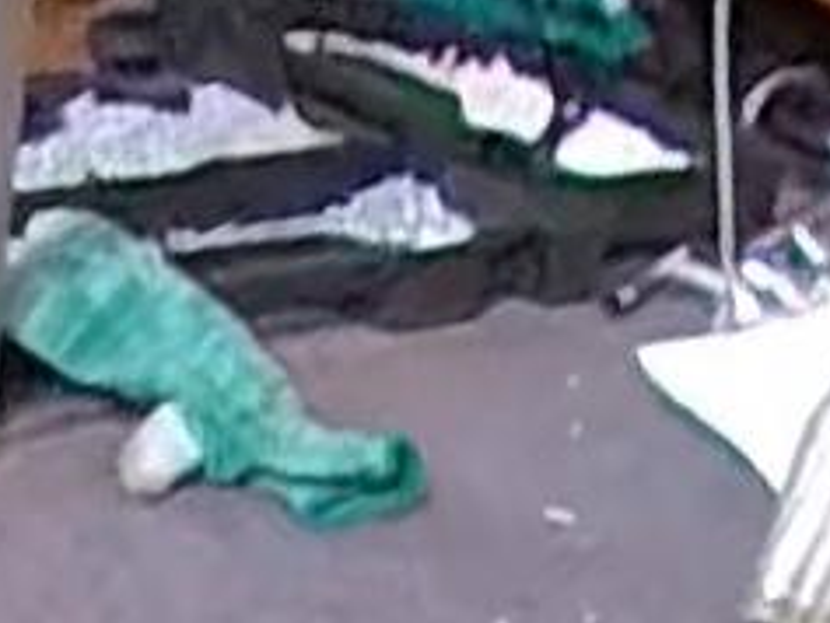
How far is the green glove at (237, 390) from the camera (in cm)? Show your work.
Edges: (29, 219), (405, 510)
True size ≈ 16.3 cm
Size in the image = √((405 - 29)² + (510 - 219)²) = 475 px
Focal length ≈ 2440 px
Depth = focal length × true size / size in the image = 2440 × 16.3 / 475 = 83.7 cm
